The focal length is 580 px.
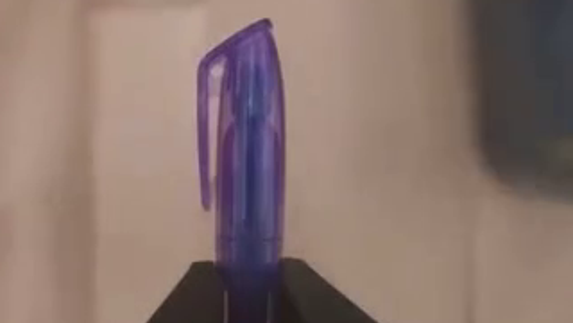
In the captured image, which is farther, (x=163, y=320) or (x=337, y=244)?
(x=337, y=244)

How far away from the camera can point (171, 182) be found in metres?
0.210

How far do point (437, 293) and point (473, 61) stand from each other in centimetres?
8.4

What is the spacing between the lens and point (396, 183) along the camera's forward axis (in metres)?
0.218

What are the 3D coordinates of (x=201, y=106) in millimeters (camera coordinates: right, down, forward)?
(-32, -20, 214)

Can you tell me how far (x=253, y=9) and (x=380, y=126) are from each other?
0.063m

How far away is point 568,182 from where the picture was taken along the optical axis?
22.3 centimetres

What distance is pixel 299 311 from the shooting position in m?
0.083

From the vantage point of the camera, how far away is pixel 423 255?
0.217m

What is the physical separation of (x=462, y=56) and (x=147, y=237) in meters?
0.131

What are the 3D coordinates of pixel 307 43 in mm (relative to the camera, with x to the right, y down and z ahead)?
(7, -43, 219)

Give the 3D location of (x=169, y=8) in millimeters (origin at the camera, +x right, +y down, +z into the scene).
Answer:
(-44, -57, 214)

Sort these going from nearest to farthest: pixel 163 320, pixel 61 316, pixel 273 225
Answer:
1. pixel 163 320
2. pixel 273 225
3. pixel 61 316

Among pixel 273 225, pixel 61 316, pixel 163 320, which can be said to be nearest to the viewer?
pixel 163 320

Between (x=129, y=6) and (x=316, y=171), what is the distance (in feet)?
0.302

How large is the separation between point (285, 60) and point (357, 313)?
0.146 meters

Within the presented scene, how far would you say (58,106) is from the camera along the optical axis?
206mm

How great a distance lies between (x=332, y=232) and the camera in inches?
8.47

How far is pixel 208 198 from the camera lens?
211 mm

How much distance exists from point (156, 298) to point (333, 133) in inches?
3.48

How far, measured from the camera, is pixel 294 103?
0.217 meters

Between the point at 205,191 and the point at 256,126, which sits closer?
the point at 256,126

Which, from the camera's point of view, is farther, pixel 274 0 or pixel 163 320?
pixel 274 0
